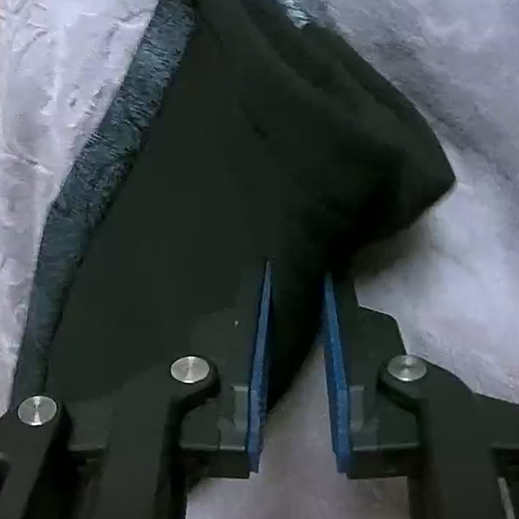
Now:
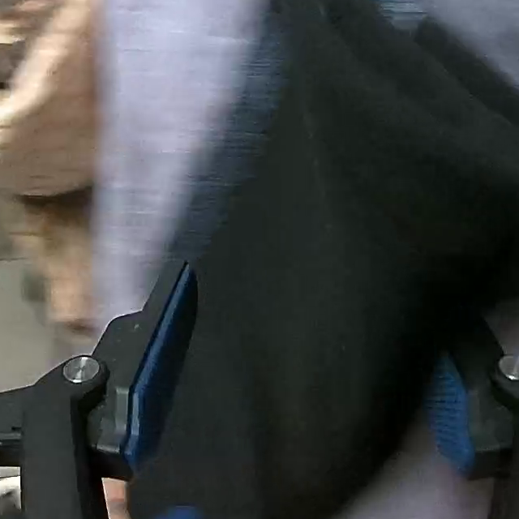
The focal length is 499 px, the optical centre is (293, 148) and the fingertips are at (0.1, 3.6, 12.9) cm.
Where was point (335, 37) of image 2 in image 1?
[248, 34]
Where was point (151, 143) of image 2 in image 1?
[46, 116]
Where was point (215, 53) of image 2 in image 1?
[121, 36]
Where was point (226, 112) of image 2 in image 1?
[127, 89]
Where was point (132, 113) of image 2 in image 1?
[28, 87]
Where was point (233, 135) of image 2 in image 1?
[131, 110]
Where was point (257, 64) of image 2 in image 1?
[168, 51]
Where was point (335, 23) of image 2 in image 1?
[247, 21]
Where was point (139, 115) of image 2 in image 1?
[35, 89]
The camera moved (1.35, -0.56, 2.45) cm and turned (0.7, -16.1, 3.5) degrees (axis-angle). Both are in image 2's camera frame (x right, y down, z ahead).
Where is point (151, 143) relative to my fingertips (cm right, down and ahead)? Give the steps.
Same point in image 1: (46, 116)
Lens distortion: too large to triangulate
Depth ≈ 28.4 cm
Right of the camera ≈ -8.4 cm
Down from the camera ≈ -0.3 cm
Offset = (right, down, depth) - fingertips = (-8.4, -0.3, 28.4) - (0.1, 3.6, 12.9) = (-8.5, -3.9, 15.5) cm
Between the fingers? no
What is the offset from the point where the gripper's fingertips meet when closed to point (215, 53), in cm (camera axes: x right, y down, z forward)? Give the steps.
Same point in image 1: (121, 36)
Lens distortion: too large to triangulate
Depth ≈ 21.6 cm
Right of the camera ≈ -3.5 cm
Down from the camera ≈ -4.2 cm
Offset = (right, down, depth) - fingertips = (-3.5, -4.2, 21.6) - (0.1, 3.6, 12.9) = (-3.6, -7.8, 8.7) cm
Between the fingers? no
